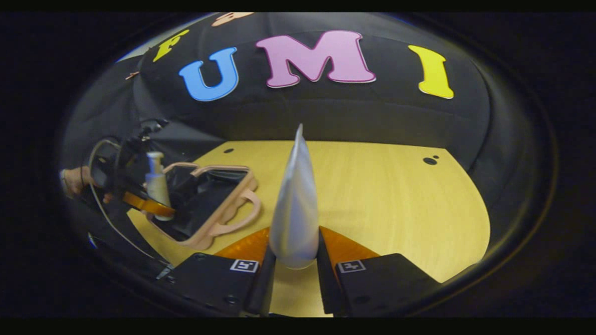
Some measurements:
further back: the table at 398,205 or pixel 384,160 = pixel 384,160
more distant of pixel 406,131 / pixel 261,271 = pixel 406,131
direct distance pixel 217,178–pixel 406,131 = 74 cm
